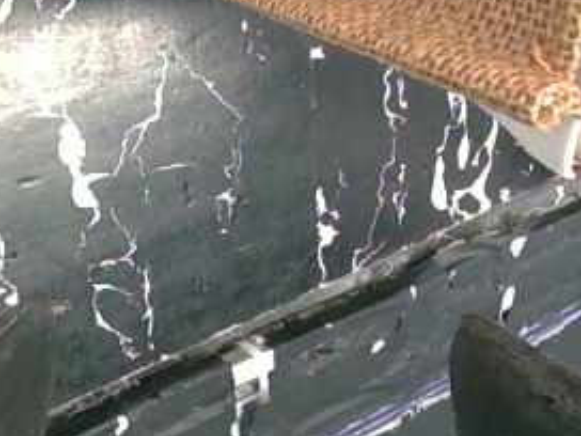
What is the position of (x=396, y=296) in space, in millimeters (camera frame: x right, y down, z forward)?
(47, 35, 381)

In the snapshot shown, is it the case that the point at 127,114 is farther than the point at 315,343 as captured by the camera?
No

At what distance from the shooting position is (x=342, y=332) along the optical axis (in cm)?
36.6

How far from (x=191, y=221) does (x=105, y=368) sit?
0.195 ft

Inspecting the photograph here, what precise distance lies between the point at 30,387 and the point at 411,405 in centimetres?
30.3

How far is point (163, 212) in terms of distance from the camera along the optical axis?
0.928ft

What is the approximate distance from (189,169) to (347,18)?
12.9cm

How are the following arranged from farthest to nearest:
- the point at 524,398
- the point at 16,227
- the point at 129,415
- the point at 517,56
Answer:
1. the point at 129,415
2. the point at 16,227
3. the point at 517,56
4. the point at 524,398

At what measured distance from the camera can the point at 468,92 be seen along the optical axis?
0.14 m

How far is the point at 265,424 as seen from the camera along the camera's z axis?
354 mm

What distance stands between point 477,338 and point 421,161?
0.757ft

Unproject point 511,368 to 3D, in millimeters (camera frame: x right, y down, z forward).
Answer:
(29, 20, 112)

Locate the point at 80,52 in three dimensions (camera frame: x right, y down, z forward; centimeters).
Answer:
(-6.2, -4.9, 24.5)

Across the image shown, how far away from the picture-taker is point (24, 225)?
25.3 cm

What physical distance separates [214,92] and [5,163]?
0.241 ft

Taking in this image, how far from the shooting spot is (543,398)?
99 millimetres

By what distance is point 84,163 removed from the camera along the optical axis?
25.9 cm

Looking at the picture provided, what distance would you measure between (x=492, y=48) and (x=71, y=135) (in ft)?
0.48

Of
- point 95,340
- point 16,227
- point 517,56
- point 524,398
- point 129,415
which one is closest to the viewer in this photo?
point 524,398

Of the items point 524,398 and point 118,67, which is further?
point 118,67

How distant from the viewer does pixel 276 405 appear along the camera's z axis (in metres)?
0.35

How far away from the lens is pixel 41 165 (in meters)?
0.25

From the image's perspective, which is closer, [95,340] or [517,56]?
[517,56]
